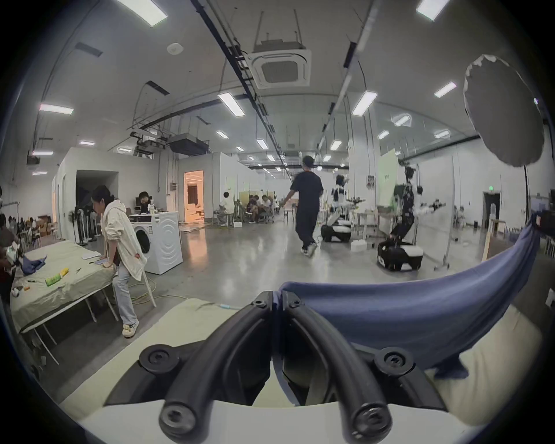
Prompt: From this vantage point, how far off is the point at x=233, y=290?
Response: Approximately 1.72 meters.

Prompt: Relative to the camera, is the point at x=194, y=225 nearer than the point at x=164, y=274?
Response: No.

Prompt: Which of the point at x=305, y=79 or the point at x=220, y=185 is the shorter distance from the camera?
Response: The point at x=305, y=79.

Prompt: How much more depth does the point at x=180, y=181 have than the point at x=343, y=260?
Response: Approximately 4.24 meters.

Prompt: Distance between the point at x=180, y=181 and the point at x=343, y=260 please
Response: Approximately 7.58 meters.

